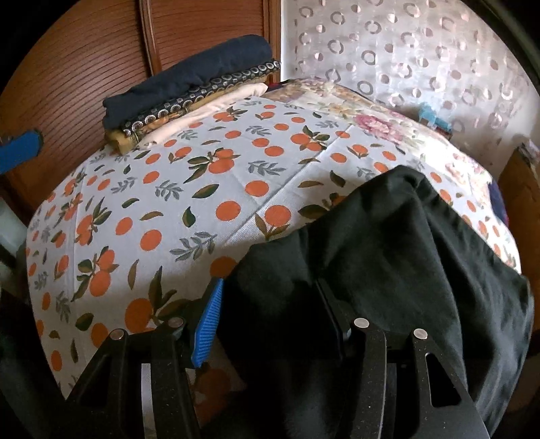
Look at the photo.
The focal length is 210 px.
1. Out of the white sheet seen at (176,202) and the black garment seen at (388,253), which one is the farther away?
white sheet
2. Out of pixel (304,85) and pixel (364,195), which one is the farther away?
pixel (304,85)
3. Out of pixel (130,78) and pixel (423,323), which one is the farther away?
pixel (130,78)
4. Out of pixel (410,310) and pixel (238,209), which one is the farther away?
pixel (238,209)
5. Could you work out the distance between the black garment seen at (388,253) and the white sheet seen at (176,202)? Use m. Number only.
0.197
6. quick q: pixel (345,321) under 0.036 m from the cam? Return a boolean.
false
